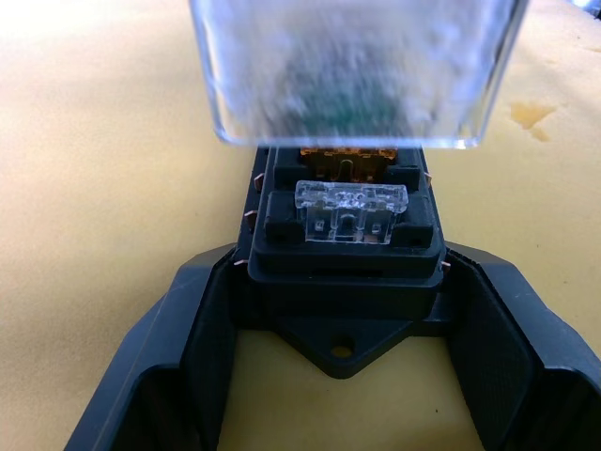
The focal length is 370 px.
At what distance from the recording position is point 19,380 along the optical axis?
8.3 centimetres

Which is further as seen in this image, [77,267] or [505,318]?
[77,267]

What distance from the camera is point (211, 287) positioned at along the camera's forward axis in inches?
2.79

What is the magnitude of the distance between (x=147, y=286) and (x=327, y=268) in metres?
0.053

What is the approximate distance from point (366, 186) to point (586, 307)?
0.074 meters

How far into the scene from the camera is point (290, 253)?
0.074 meters

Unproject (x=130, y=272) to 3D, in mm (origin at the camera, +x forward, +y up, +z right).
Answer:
(102, -13, -47)

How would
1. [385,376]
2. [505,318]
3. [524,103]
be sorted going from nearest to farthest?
[505,318] → [385,376] → [524,103]

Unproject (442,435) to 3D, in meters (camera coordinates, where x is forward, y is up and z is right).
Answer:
(0.079, -0.046, 0.031)

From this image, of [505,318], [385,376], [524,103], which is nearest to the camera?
[505,318]

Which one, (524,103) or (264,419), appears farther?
(524,103)

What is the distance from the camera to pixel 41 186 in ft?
0.415

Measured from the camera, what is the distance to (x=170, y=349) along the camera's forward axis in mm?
59

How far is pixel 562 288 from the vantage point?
102 millimetres

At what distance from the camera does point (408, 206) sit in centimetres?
7.6

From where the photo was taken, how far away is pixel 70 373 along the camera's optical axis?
0.084 m

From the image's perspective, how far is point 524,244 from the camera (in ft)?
0.367

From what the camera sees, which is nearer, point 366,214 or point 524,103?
point 366,214

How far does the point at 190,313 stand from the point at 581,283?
0.349 feet

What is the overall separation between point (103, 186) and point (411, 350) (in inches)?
4.33

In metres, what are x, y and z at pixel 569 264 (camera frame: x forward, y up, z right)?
(0.107, -0.012, 0.080)

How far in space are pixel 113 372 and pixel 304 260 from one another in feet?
0.126

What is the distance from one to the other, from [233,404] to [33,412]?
4.2 cm
